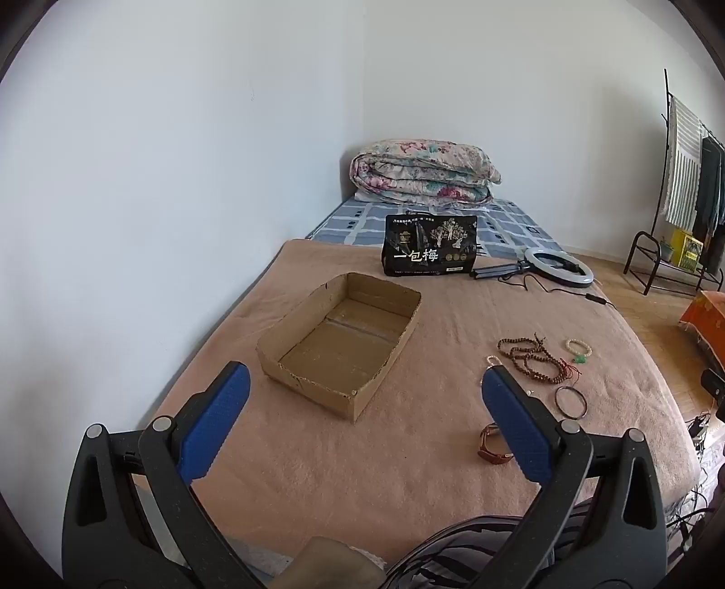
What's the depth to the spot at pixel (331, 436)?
Roughly 321 mm from the viewpoint.
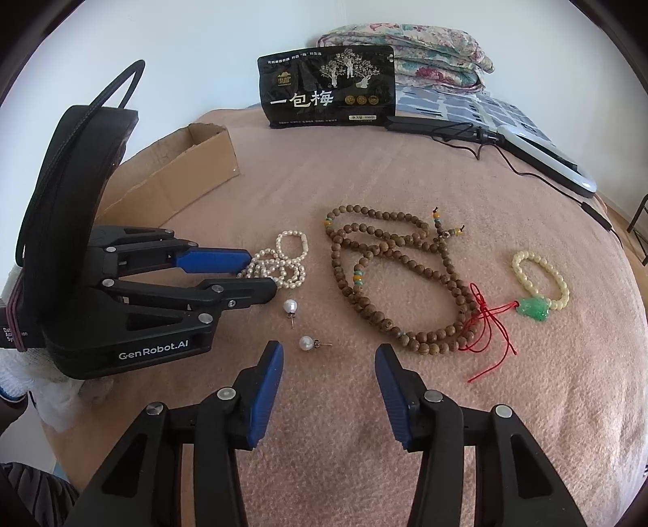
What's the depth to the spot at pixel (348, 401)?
Roughly 123 mm from the viewpoint.
